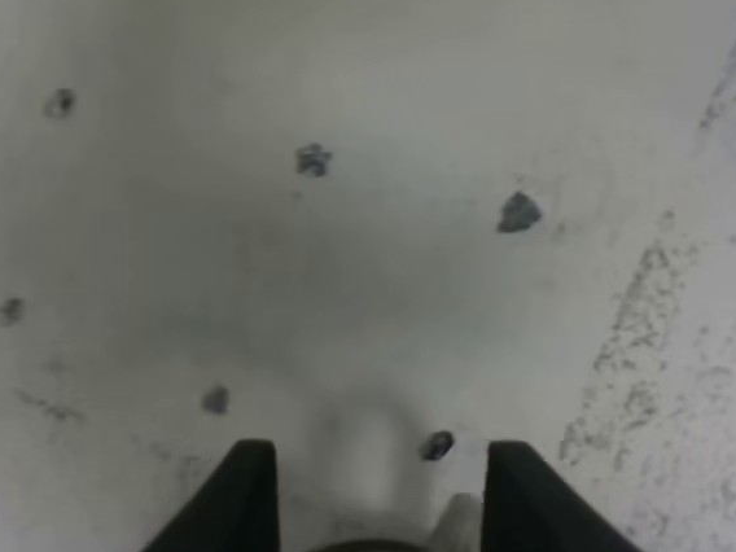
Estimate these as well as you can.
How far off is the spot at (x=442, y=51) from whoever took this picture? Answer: around 22.0cm
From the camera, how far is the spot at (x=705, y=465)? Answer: around 21.3cm
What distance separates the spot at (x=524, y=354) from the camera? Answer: around 22.1cm
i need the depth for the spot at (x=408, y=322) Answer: around 22.7cm
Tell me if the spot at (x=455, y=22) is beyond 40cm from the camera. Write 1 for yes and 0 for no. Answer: 0
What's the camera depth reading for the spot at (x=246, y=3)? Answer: around 23.0cm
